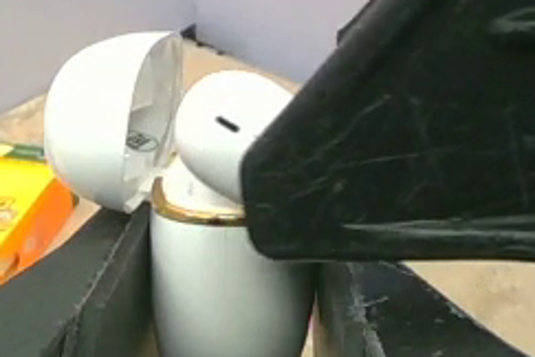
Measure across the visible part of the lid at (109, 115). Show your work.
Actual size ≈ 2.3 cm
Edges: (93, 200), (125, 36)
Size in the image = √((125 − 93)² + (200 − 36)²) = 167 px
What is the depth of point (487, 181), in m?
0.089
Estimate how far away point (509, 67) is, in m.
0.085
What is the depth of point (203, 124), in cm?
10.7
